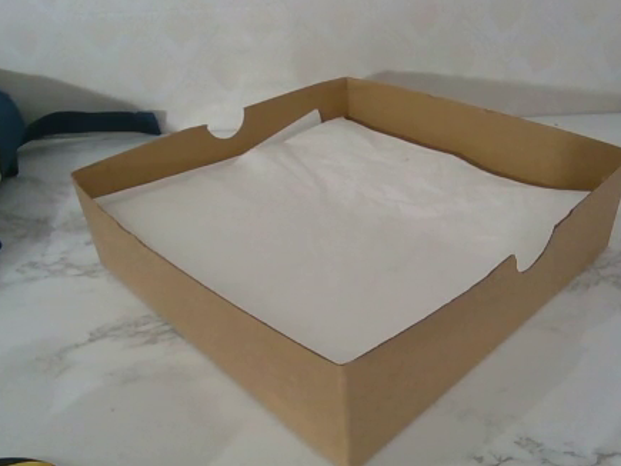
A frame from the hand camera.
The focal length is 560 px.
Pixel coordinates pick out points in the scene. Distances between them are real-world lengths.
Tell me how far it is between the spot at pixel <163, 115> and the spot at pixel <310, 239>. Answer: The real-world distance between the spot at pixel <163, 115> and the spot at pixel <310, 239> is approximately 0.254 meters.
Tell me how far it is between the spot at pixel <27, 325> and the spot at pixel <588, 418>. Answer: The real-world distance between the spot at pixel <27, 325> and the spot at pixel <588, 418> is approximately 0.270 meters.
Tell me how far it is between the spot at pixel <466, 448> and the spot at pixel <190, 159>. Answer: The real-world distance between the spot at pixel <466, 448> and the spot at pixel <190, 159> is approximately 0.234 meters.
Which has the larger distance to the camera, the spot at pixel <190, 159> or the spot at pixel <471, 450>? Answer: Checking the spot at pixel <190, 159> against the spot at pixel <471, 450>, the farther from the camera turns out to be the spot at pixel <190, 159>.
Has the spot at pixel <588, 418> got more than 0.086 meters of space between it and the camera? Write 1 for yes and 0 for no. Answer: 1
